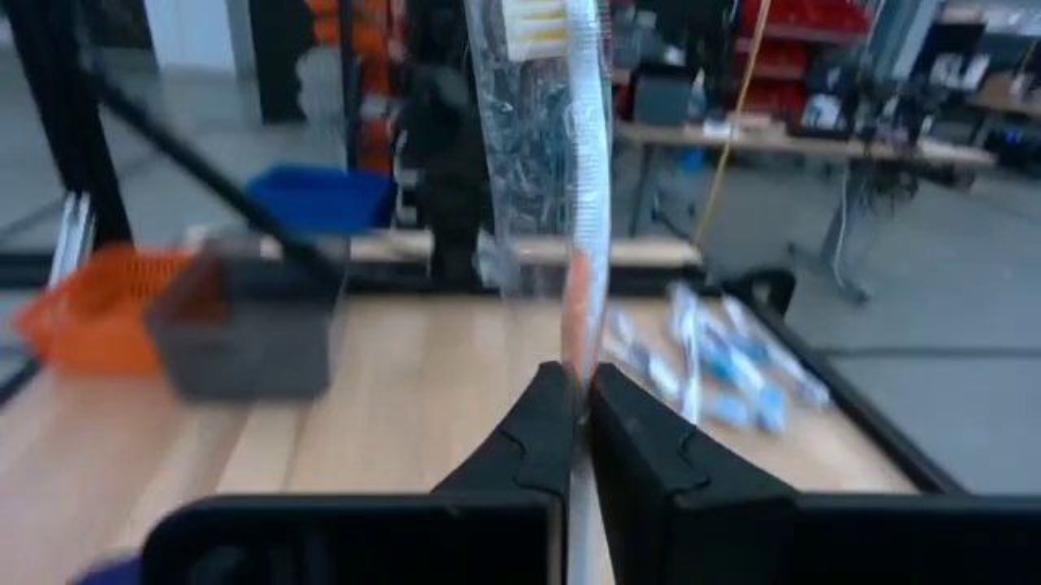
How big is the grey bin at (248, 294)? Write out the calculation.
True size ≈ 13.2 cm
Edge pixels: (144, 320), (327, 337)
Size in pixels = √((327 - 144)² + (337 - 320)²) = 184 px
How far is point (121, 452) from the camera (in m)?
0.38
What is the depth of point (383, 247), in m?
0.69
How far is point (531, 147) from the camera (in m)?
0.11
